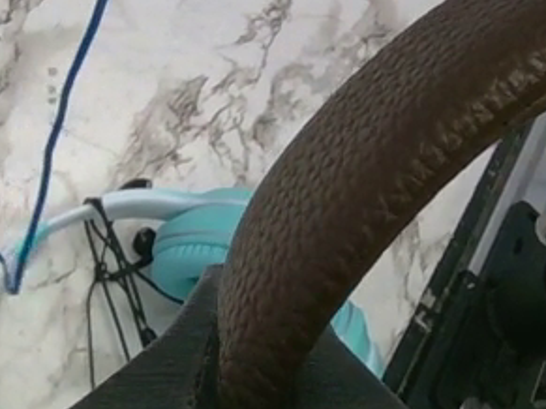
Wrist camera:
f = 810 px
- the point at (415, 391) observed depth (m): 0.51
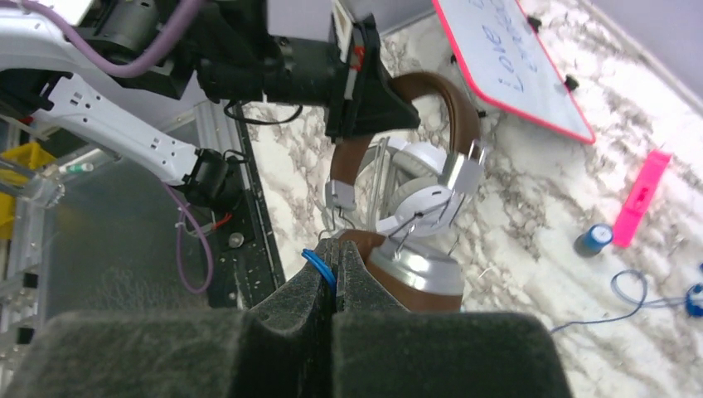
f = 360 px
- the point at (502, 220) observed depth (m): 0.56
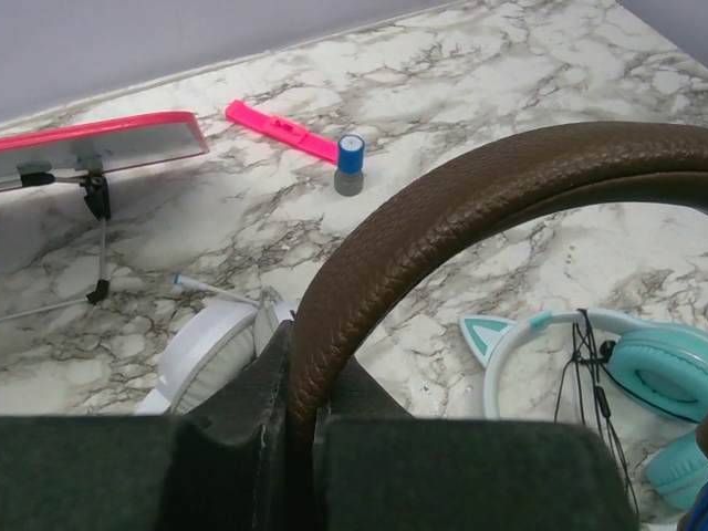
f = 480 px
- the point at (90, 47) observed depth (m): 0.56
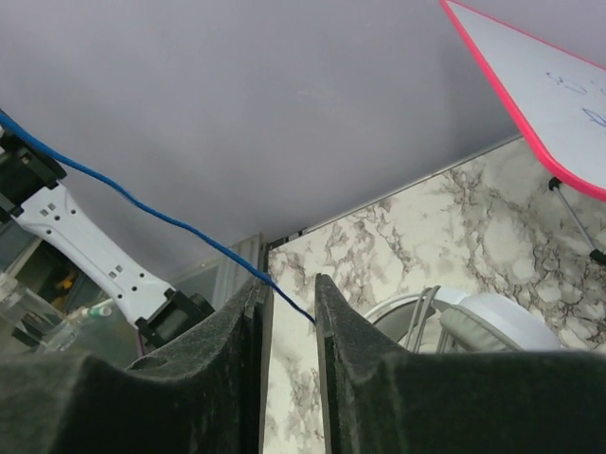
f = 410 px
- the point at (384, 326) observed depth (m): 0.46
